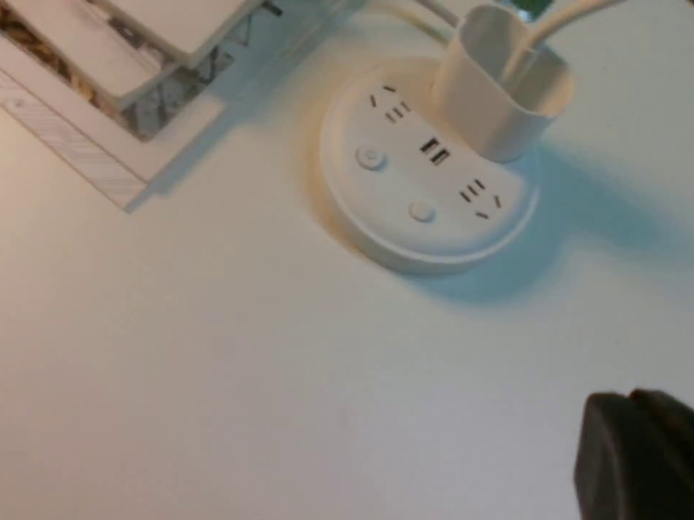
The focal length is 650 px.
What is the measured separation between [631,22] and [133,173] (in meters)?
0.36

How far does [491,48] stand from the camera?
358 millimetres

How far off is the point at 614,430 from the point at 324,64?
35.8 centimetres

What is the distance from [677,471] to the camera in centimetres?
9.0

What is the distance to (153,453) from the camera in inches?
13.19

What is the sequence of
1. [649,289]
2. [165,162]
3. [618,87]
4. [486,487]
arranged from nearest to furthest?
[486,487], [165,162], [649,289], [618,87]

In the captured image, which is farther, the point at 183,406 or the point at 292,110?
the point at 292,110

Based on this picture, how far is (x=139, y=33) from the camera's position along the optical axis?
380 millimetres

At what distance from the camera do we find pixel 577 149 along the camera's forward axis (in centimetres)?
43.2

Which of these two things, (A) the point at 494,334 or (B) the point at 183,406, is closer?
(B) the point at 183,406

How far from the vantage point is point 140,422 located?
1.111ft

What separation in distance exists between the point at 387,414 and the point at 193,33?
0.24 metres

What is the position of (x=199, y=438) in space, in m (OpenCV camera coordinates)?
(-0.076, 0.092, 0.340)

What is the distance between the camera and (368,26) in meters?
0.43

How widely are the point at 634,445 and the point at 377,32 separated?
0.38 metres

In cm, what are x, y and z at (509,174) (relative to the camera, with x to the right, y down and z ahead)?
(9.5, -5.0, 38.1)

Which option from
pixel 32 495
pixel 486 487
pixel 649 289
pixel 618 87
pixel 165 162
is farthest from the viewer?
pixel 618 87

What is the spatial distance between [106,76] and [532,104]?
9.27 inches

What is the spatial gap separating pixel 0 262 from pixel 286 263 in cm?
14.9

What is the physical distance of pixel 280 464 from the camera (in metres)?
0.34

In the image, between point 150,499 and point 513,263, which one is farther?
point 513,263

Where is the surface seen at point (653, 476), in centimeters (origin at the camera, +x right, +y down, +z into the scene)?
(4.2, 3.0, 8.9)

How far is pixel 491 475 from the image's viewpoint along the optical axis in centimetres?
35.7
